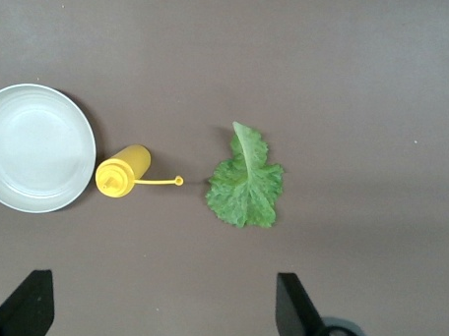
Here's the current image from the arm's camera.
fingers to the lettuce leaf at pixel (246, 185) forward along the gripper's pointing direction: 0.41 metres
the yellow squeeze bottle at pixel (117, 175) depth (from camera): 0.45 metres
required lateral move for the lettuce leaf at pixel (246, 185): right
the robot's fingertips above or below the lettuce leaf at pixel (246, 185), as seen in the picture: below
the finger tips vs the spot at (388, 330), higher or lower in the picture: higher
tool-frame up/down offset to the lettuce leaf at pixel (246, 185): 0.05 metres down
